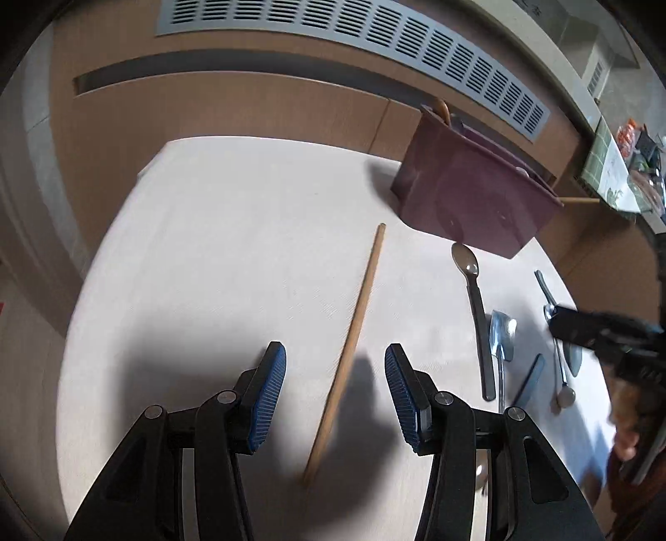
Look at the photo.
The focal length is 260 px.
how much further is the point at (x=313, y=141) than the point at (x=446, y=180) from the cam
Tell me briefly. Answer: Around 10.7 centimetres, I think.
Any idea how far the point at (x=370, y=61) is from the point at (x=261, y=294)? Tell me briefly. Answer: roughly 28.6 centimetres
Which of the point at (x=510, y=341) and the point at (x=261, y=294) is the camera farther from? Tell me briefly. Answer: the point at (x=510, y=341)
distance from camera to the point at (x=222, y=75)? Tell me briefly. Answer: Around 20.1 centimetres.
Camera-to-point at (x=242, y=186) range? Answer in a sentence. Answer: It's 20.9 centimetres away.
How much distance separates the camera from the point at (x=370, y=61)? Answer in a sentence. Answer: It's roughly 21.6 centimetres from the lens.
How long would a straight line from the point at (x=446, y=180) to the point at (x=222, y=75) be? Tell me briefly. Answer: Straight line: 26.9 centimetres.
